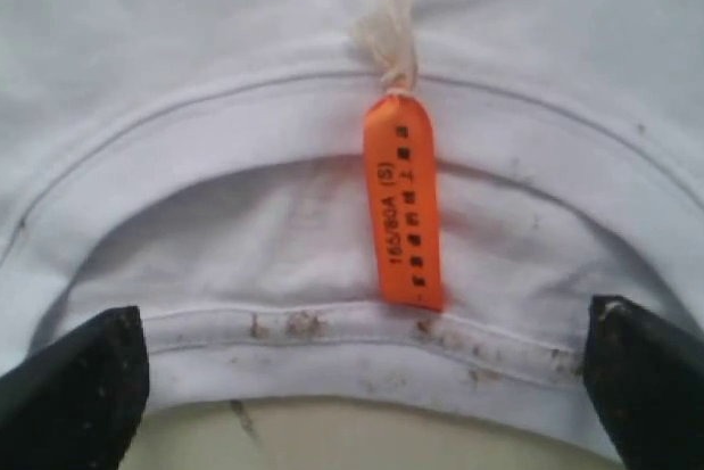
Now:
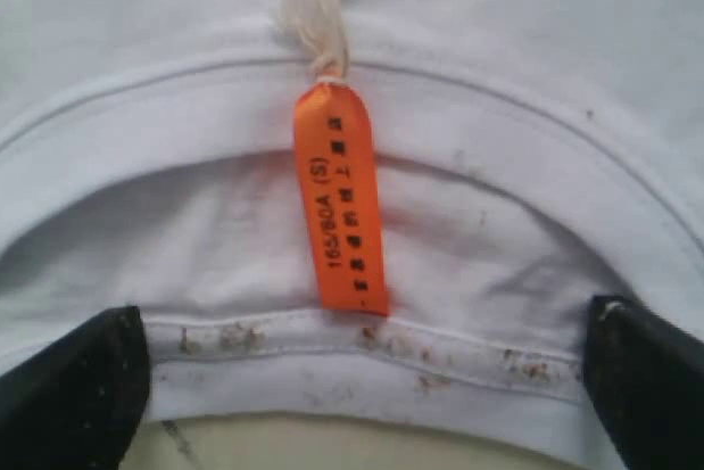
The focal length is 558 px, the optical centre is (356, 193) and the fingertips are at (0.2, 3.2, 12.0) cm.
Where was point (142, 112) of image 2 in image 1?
[226, 118]
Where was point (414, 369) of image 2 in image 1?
[465, 362]
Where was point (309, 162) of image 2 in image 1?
[377, 166]
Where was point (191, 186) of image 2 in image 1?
[268, 185]
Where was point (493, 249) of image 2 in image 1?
[544, 253]
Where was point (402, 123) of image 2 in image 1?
[463, 133]
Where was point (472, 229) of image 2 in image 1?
[525, 233]
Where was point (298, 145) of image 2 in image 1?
[367, 150]
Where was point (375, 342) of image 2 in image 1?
[428, 335]
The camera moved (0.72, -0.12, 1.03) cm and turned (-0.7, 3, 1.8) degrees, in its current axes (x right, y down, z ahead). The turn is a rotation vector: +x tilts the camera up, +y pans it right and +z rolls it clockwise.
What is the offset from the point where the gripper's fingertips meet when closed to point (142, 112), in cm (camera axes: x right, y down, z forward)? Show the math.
In image 1: (226, 118)
Lens distortion: small
With the camera's turn undone = (226, 118) rotated by (0.7, -3, -1.8) degrees = (192, 115)
Disparity in x = 192 − 142 = 50 px
Pixels from centre = 192 − 356 = -164 px
Depth = (focal length × move right − pixels from centre × move ahead) / disparity = (558 × 0.72 − (-164) × 1.03) / 50 = (401.76 − (-168.92)) / 50 = 570.68 / 50 = 11.4 cm
Right of the camera = (x − centre x) × depth / focal length = (142 − 356) × 11.4 / 558 = -4.4 cm
Down from the camera = (y − centre y) × depth / focal length = (112 − 193) × 11.4 / 558 = -1.7 cm
From the fingertips = (right, down, depth) − fingertips = (-4.4, -1.7, 11.4) − (0.2, 3.2, 12.0) = (-4.6, -4.9, -0.6) cm
Would the fingertips close on that exact spot? no
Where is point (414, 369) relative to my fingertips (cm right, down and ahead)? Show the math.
In image 1: (465, 362)
Lens distortion: small
With the camera's turn undone = (465, 362) rotated by (0.7, -3, -1.8) degrees = (440, 350)
Disparity in x = 440 − 414 = 26 px
Pixels from centre = 440 − 356 = 84 px
Depth = (focal length × move right − pixels from centre × move ahead) / disparity = (558 × 0.72 − 84 × 1.03) / 26 = (401.76 − 86.52) / 26 = 315.24 / 26 = 12.1 cm
Right of the camera = (x − centre x) × depth / focal length = (414 − 356) × 12.1 / 558 = 1.3 cm
Down from the camera = (y − centre y) × depth / focal length = (369 − 193) × 12.1 / 558 = 3.8 cm
From the fingertips = (right, down, depth) − fingertips = (1.3, 3.8, 12.1) − (0.2, 3.2, 12.0) = (1.1, 0.6, 0.1) cm
Would the fingertips close on that exact spot? yes
